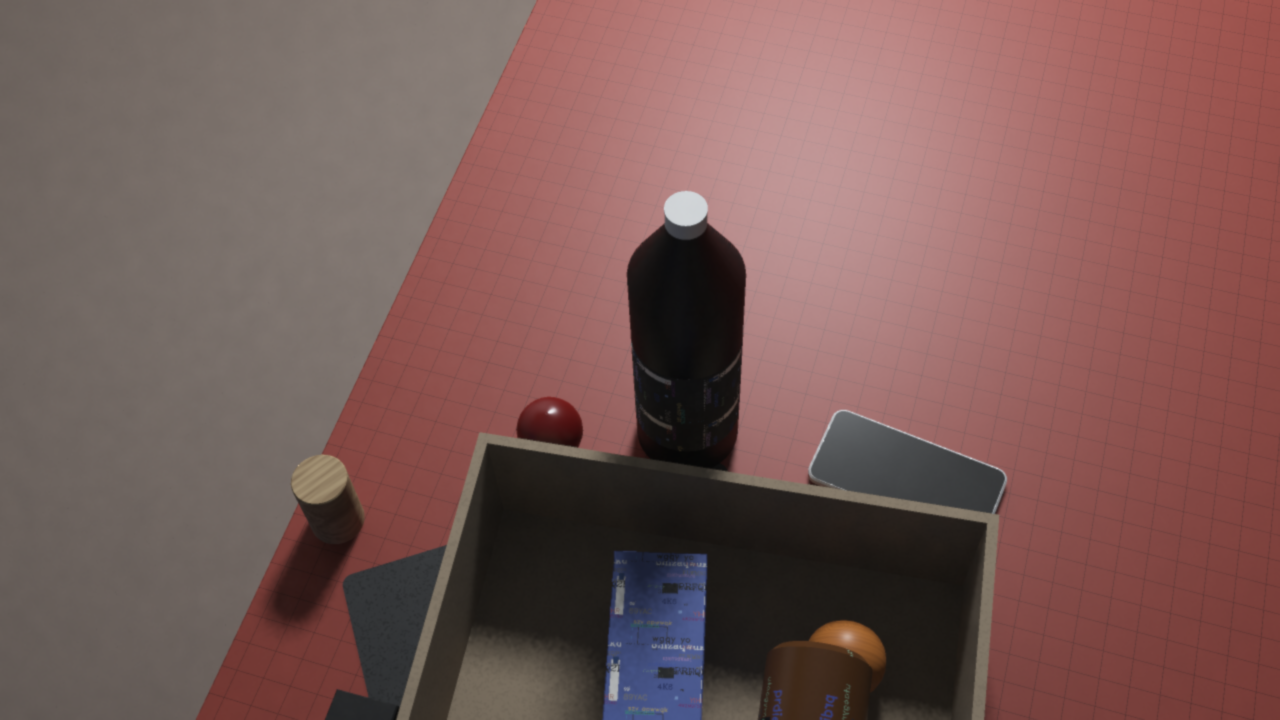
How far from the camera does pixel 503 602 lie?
46.87 inches

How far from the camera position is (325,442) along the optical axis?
2332 mm

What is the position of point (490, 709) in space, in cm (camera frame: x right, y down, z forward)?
(-11.7, 27.3, 114.4)

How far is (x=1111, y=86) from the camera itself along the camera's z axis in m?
1.47

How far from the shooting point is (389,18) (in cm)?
282.1

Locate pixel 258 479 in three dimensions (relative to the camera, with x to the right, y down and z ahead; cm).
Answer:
(-59.9, 18.8, 230.0)

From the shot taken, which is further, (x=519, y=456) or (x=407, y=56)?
(x=407, y=56)

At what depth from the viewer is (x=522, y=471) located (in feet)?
3.83

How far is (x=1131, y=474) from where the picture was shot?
1237 mm

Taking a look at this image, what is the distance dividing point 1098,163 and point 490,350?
0.61 m

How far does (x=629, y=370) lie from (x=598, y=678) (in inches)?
11.29

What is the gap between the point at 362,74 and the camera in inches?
108.12

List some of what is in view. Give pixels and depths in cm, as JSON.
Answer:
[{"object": "cylinder", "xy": [328, 499], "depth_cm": 116.4}, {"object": "bottle", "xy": [687, 336], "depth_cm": 106.6}]

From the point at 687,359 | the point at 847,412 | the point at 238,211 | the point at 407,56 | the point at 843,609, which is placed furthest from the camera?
the point at 407,56

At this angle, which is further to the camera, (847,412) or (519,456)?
(847,412)

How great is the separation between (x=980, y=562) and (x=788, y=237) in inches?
16.05

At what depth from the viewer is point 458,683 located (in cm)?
115.6

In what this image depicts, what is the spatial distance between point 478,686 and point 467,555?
0.362 ft
